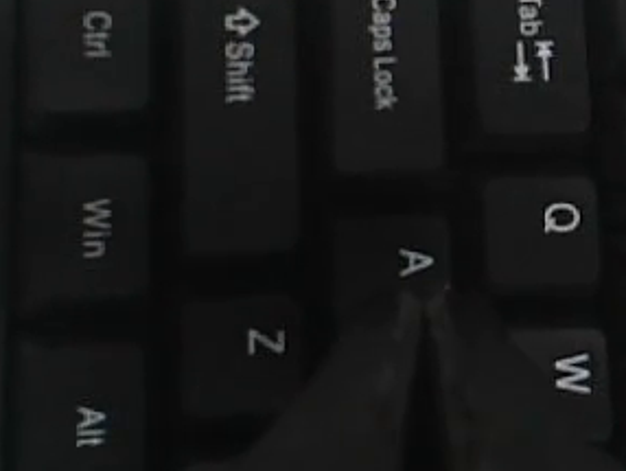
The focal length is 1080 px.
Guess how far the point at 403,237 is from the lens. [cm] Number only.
13.4
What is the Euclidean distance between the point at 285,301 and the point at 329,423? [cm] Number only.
4.7
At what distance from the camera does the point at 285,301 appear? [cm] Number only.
13.5
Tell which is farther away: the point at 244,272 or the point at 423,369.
point at 244,272
